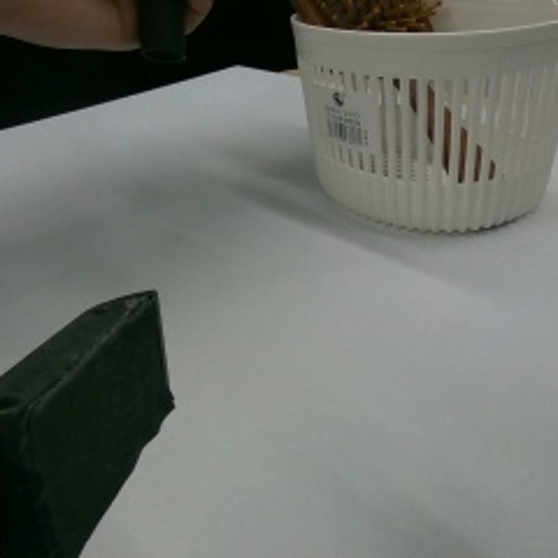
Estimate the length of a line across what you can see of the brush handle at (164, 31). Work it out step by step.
Actual size ~ 2.2 cm
Opposite edges: (140, 31), (182, 31)
Size in pixels = 182 - 140 = 42 px
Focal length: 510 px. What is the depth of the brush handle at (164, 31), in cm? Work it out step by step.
Distance from the camera = focal length * actual size / size in pixels = 510 * 2.2 / 42 = 26.7 cm
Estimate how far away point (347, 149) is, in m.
0.27
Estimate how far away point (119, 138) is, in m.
0.45
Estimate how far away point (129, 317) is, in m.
0.07
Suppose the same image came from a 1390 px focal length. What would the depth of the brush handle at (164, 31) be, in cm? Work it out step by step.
Distance from the camera = focal length * actual size / size in pixels = 1390 * 2.2 / 42 = 72.8 cm
